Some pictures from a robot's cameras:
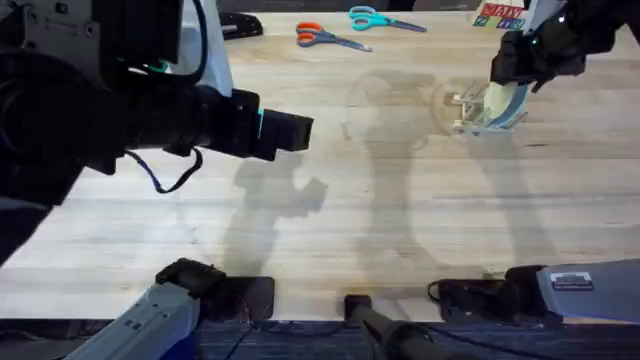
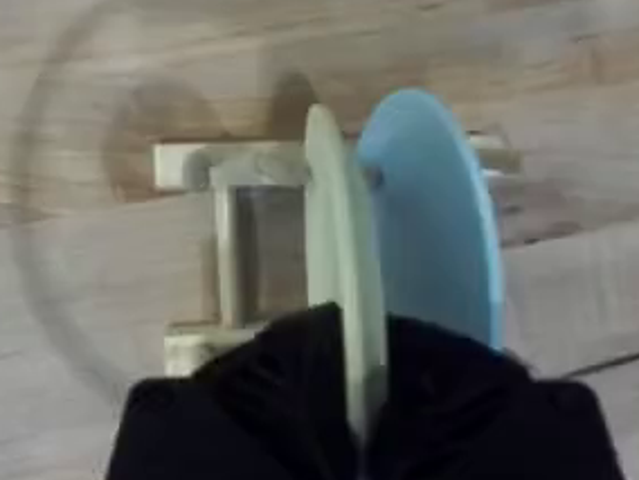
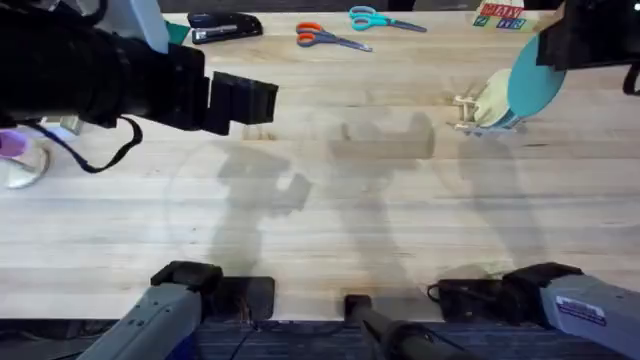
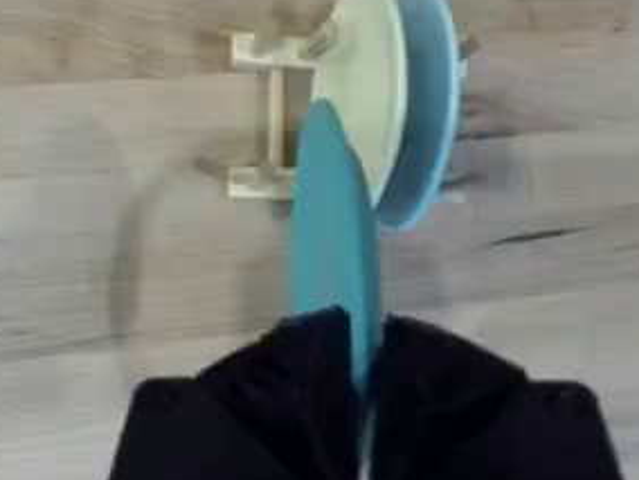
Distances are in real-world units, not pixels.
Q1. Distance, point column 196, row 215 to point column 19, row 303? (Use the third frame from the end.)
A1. 7.0 cm

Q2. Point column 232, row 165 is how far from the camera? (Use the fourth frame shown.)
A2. 43.9 cm

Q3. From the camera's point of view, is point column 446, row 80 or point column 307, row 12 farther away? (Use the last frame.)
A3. Point column 307, row 12

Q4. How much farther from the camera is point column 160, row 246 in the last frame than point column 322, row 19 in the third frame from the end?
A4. 12.9 cm

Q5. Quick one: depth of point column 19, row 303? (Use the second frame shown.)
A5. 29.9 cm

